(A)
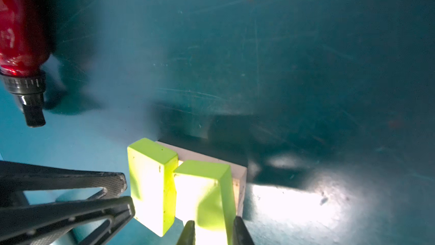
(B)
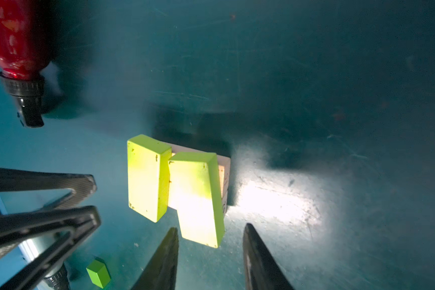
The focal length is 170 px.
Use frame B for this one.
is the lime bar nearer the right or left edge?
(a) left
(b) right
a
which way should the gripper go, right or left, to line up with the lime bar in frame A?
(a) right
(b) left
b
